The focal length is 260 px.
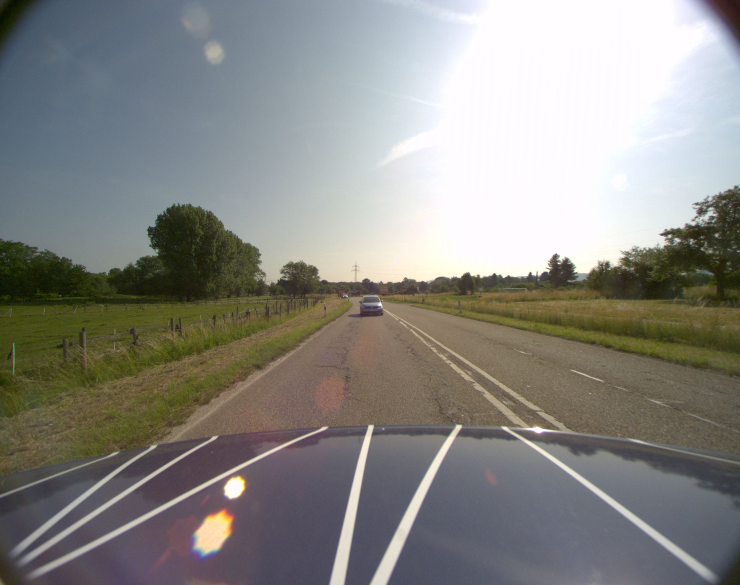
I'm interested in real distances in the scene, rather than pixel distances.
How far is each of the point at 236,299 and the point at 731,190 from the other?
84.5 m

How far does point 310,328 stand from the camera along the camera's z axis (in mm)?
13588

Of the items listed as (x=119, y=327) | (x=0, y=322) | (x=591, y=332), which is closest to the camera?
(x=591, y=332)

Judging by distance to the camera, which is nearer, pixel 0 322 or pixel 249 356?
pixel 249 356

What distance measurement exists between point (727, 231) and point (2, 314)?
273 ft

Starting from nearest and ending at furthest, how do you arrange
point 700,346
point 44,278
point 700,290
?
1. point 700,346
2. point 700,290
3. point 44,278

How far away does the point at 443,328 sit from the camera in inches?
491

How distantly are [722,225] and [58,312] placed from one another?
7946cm

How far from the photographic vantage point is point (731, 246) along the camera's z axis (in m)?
17.5

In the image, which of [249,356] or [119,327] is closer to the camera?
[249,356]

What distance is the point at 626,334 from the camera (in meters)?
8.40

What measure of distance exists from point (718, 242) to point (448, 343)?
24.9 metres

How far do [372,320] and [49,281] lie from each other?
101805mm

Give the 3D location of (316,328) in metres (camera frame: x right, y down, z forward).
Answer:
(-2.57, 1.54, 12.08)

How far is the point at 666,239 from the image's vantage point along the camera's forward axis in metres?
21.9

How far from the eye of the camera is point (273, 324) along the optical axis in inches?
707

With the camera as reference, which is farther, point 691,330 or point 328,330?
point 328,330

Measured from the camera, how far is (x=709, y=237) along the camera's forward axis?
18.5 m

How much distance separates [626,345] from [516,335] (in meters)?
2.97

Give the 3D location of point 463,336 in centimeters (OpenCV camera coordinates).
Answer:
(354, 156, 1002)

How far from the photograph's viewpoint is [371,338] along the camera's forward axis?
9.99 meters

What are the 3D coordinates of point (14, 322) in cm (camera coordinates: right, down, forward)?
(-4251, 316, 3095)

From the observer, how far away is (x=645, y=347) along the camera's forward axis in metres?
7.22
